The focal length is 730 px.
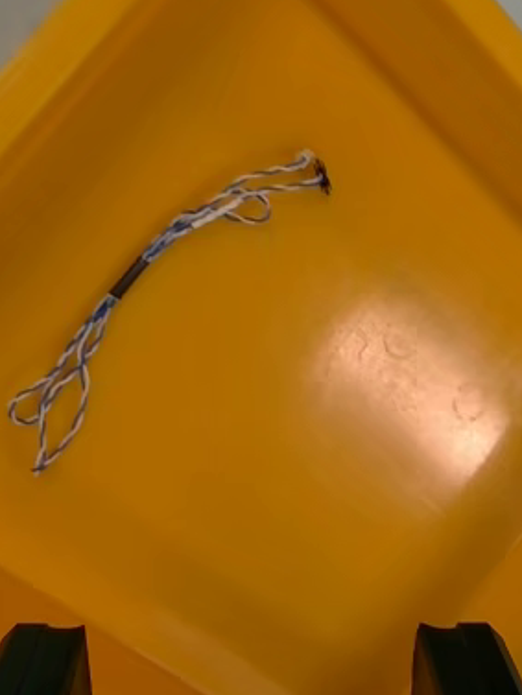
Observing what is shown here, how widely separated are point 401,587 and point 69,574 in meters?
0.161

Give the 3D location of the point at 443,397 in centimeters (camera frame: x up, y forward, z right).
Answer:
(-2.3, 35.3, 8.7)

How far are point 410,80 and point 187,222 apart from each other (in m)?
0.114

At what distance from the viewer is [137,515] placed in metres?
0.316

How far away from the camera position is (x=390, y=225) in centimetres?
32.6

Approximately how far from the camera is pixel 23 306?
0.933 feet

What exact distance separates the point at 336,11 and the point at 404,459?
20.6cm

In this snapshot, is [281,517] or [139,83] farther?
[281,517]

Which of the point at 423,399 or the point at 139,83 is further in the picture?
the point at 423,399

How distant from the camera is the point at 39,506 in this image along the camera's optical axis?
0.993 feet

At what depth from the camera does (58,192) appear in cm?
28.0

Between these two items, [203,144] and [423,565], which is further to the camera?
[423,565]

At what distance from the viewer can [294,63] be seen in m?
0.299

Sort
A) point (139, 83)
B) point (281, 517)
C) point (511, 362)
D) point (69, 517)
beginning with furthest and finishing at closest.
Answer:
point (511, 362), point (281, 517), point (69, 517), point (139, 83)

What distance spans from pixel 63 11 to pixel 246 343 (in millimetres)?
154

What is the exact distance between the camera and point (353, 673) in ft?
1.208

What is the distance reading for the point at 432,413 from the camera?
35.3 centimetres

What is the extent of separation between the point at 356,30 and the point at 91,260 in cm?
14.7

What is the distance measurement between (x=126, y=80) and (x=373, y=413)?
0.183 m

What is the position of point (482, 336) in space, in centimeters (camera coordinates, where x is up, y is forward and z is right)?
(0.6, 35.3, 10.7)

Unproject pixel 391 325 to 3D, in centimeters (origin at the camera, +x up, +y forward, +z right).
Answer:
(1.1, 33.6, 6.0)

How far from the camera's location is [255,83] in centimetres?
29.5

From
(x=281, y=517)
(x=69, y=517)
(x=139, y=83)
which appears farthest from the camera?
(x=281, y=517)
